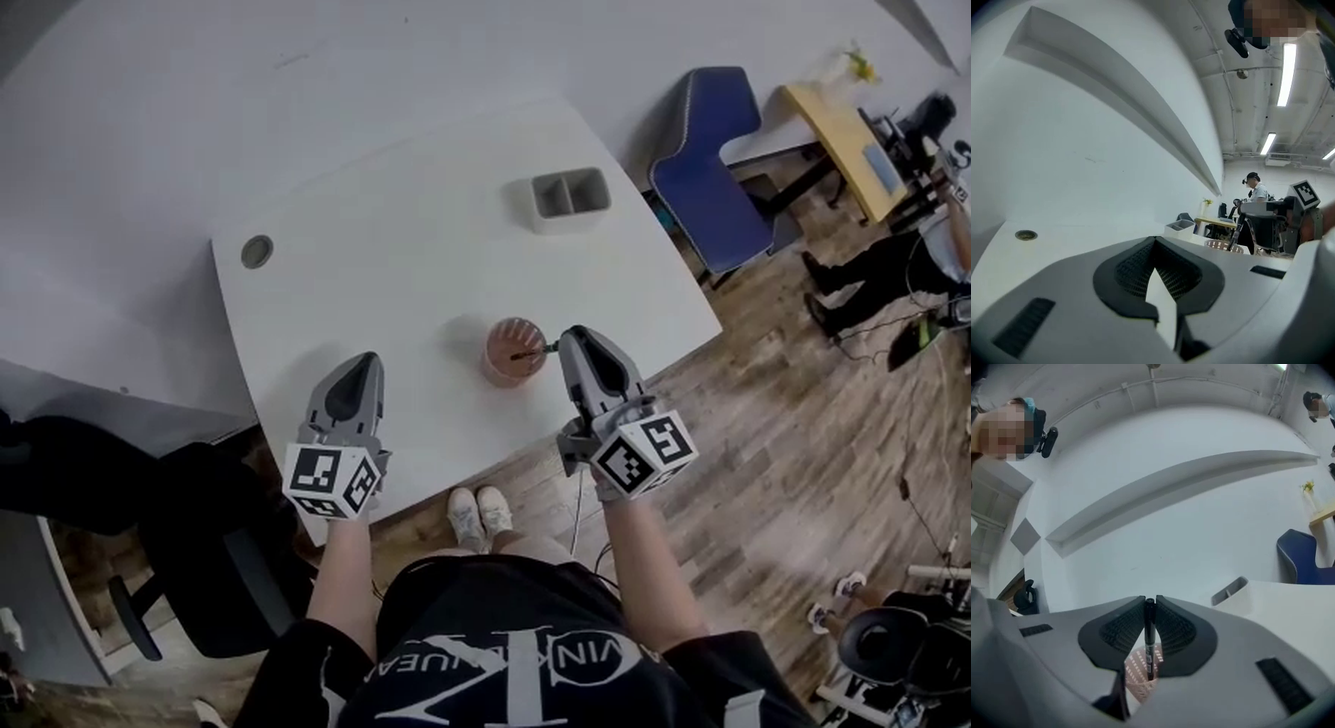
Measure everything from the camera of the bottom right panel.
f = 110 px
measured depth of the surface at (1129, 562): 0.65 m
measured depth of the surface at (1156, 573): 0.61 m
measured depth of the surface at (1248, 588): 0.22 m
measured depth of the surface at (1138, 585): 0.61 m
measured depth of the surface at (1114, 578): 0.65 m
measured depth of the surface at (1085, 505): 0.60 m
